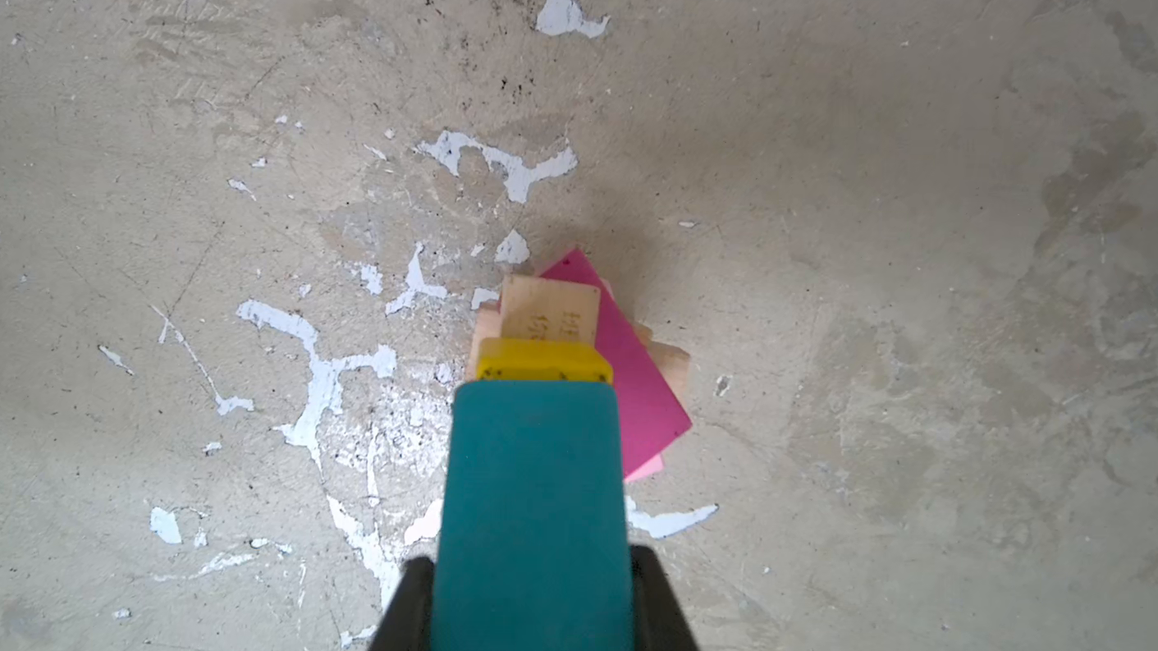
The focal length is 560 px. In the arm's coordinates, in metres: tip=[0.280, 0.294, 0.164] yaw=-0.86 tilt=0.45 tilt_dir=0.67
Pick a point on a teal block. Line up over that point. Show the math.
Teal block: at (529, 623)
Spot straight below the gripper: (509, 591)
Gap right in the picture ~ 0.003 m
Gap up in the picture ~ 0.004 m
Picture right, in the arm's axes = (cos(yaw), sin(yaw)) = (cos(-0.86), sin(-0.86)) = (0.652, -0.758)
Picture up, in the arm's axes = (-sin(yaw), cos(yaw)) = (0.758, 0.652)
Move = gap right * picture right + gap up * picture up = 0.003 * (0.652, -0.758) + 0.004 * (0.758, 0.652) = (0.005, 0.000) m
New position = tip + move = (0.280, 0.294) + (0.005, 0.000) = (0.285, 0.294) m
Distance to move = sqrt(0.005**2 + 0.000**2) = 0.005 m
Lined up before moving (within 0.02 m)? 0.005 < 0.02, so yes
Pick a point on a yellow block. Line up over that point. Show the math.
Yellow block: at (508, 356)
Spot straight below the gripper: (509, 591)
Gap right in the picture ~ 0.000 m
Gap up in the picture ~ 0.034 m
Picture right, in the arm's axes = (cos(yaw), sin(yaw)) = (cos(-0.86), sin(-0.86)) = (0.652, -0.758)
Picture up, in the arm's axes = (-sin(yaw), cos(yaw)) = (0.758, 0.652)
Move = gap right * picture right + gap up * picture up = 0.000 * (0.652, -0.758) + 0.034 * (0.758, 0.652) = (0.026, 0.022) m
New position = tip + move = (0.280, 0.294) + (0.026, 0.022) = (0.306, 0.316) m
Distance to move = sqrt(0.026**2 + 0.022**2) = 0.034 m
Lined up before moving (within 0.02 m)? 0.034 >= 0.02, so no
